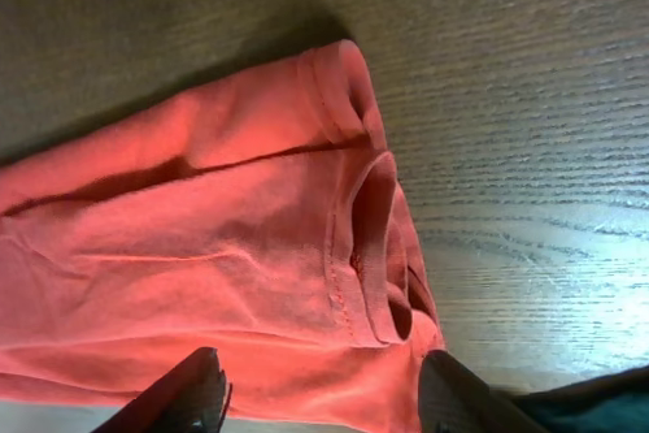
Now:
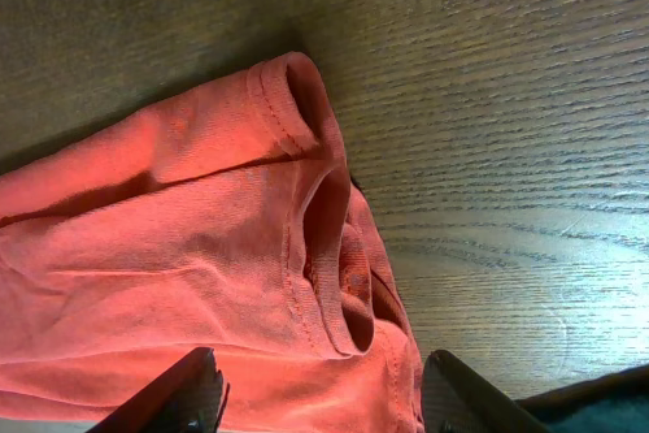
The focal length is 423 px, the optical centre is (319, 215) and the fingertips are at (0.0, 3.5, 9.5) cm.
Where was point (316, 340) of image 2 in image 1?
[356, 328]
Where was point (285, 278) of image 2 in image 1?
[328, 266]
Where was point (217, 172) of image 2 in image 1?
[256, 159]
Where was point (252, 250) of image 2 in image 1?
[290, 238]
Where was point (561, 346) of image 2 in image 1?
[586, 340]
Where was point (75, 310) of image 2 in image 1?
[99, 294]
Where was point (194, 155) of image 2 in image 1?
[233, 141]
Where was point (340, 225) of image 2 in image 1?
[386, 215]
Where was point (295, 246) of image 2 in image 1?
[341, 234]
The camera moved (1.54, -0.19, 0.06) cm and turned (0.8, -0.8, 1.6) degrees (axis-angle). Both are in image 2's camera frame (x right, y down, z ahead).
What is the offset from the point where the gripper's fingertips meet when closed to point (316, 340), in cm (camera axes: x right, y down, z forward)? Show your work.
In image 1: (356, 328)
Lens distortion: small
Without the rotation = (356, 328) rotated by (-0.8, 0.8, -1.6) degrees = (365, 333)
Disparity in x = 365 - 316 = 49 px
Pixels from centre = 365 - 319 = 46 px
Depth = (focal length × move right - pixels from centre × move ahead) / disparity = (423 × 1.54 - 46 × 0.06) / 49 = (651.42 - 2.76) / 49 = 648.66 / 49 = 13.2 cm
Right of the camera = (x - centre x) × depth / focal length = (316 - 319) × 13.2 / 423 = -0.1 cm
Down from the camera = (y - centre y) × depth / focal length = (340 - 215) × 13.2 / 423 = 3.9 cm
From the fingertips = (right, down, depth) - fingertips = (-0.1, 3.9, 13.2) - (0.0, 3.5, 9.5) = (-0.1, 0.4, 3.7) cm
If I closed now, would that point be between the fingertips? no
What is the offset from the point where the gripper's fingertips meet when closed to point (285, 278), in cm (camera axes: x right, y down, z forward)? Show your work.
In image 1: (328, 266)
Lens distortion: small
Without the rotation = (328, 266) rotated by (-0.8, 0.8, -1.6) degrees = (335, 272)
Disparity in x = 335 - 285 = 50 px
Pixels from centre = 335 - 319 = 16 px
Depth = (focal length × move right - pixels from centre × move ahead) / disparity = (423 × 1.54 - 16 × 0.06) / 50 = (651.42 - 0.96) / 50 = 650.46 / 50 = 13.0 cm
Right of the camera = (x - centre x) × depth / focal length = (285 - 319) × 13.0 / 423 = -1.0 cm
Down from the camera = (y - centre y) × depth / focal length = (278 - 215) × 13.0 / 423 = 1.9 cm
From the fingertips = (right, down, depth) - fingertips = (-1.0, 1.9, 13.0) - (0.0, 3.5, 9.5) = (-1.0, -1.6, 3.5) cm
If I closed now, would that point be between the fingertips? no
